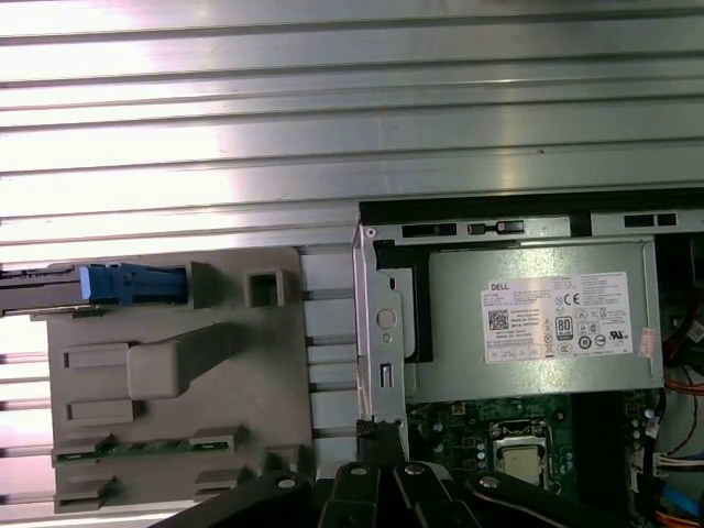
[request] Camera distance of the surface at (270, 118)? Report lengths in cm. Digits only.
[reply] 38.2
[request] Okay, the surface at (526, 344) versus the surface at (330, 51): which one's closer to the camera?
[reply] surface at (526, 344)
[request] Compute the depth of the surface at (237, 87) in camera coordinates. Report lengths in cm. Digits only.
[reply] 38.2
[request] Please tell me the depth of the surface at (307, 42) as seen from the camera. Report lengths in cm. Digits only.
[reply] 38.5
[request] Is the surface at (585, 44) more distant from the camera than 28 cm?
[reply] Yes.
[request] What depth does the camera see the surface at (323, 407) at? Report lengths in cm. Digits only.
[reply] 37.4
[request] Give me the direct distance from the surface at (330, 51) to the surface at (585, 44). Report lengths in cm. Digits only.
[reply] 23.1
